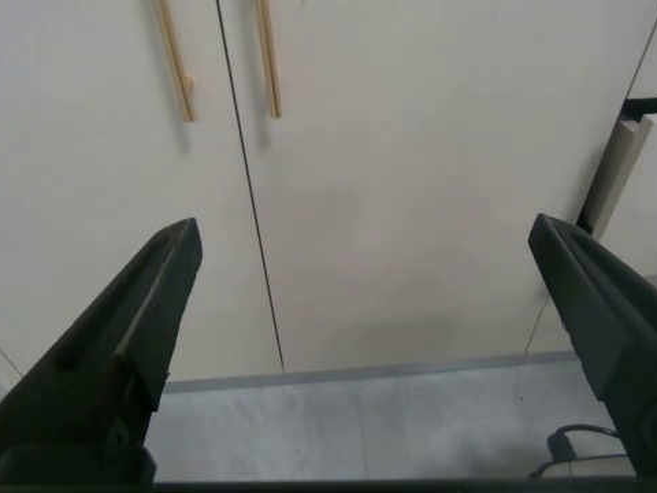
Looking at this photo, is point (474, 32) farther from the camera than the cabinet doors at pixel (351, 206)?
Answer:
no
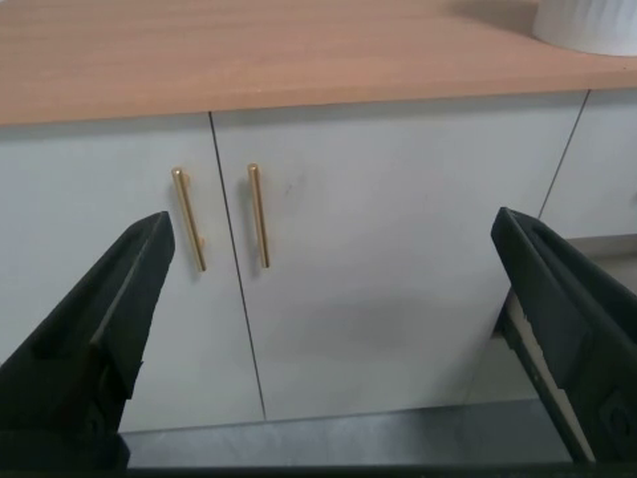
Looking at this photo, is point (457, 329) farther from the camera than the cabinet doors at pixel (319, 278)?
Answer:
yes
